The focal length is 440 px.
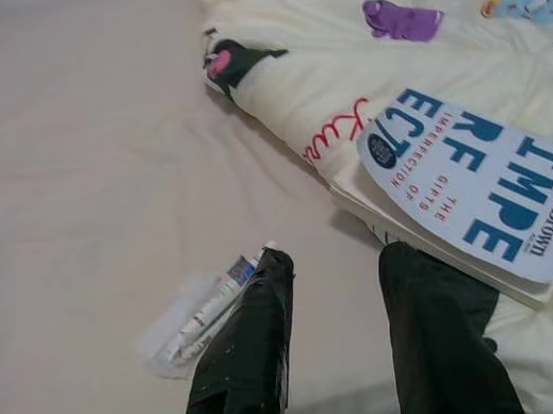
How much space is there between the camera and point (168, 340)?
1.332 ft

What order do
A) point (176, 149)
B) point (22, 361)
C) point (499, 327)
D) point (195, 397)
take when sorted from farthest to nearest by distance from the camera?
point (176, 149), point (22, 361), point (499, 327), point (195, 397)

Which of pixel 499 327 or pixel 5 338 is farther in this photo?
pixel 5 338

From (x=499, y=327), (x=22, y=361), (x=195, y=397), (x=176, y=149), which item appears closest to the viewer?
(x=195, y=397)

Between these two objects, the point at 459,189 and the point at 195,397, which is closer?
the point at 195,397

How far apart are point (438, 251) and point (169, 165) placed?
1.129 ft

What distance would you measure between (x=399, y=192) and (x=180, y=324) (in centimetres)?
23.3

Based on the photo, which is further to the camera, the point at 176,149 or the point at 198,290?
the point at 176,149

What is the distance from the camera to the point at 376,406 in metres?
0.388

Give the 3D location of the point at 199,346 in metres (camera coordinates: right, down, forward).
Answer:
(-0.070, 0.128, 0.399)

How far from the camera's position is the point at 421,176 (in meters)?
0.379

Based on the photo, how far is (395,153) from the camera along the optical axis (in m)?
0.388

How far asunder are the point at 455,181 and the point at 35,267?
1.442 feet

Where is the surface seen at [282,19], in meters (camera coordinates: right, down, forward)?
(0.009, -0.261, 0.614)

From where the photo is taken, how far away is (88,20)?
0.826m

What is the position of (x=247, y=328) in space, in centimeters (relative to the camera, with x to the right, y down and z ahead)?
(-0.5, 2.0, 7.1)

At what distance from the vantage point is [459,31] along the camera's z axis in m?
0.542

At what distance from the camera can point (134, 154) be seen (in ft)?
1.890

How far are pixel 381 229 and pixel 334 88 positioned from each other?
162 mm

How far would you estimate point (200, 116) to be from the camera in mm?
608

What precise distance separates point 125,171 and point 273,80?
8.74 inches

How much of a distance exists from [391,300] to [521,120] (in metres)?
0.395

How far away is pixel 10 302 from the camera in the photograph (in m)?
0.455
